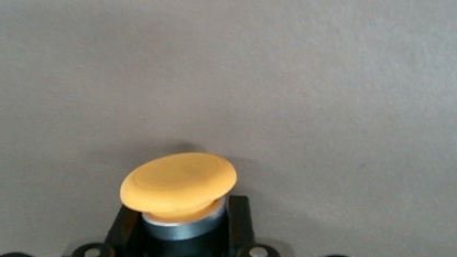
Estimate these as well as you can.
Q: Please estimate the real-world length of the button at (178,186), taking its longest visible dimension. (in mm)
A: 35
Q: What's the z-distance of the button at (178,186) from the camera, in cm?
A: 13.2
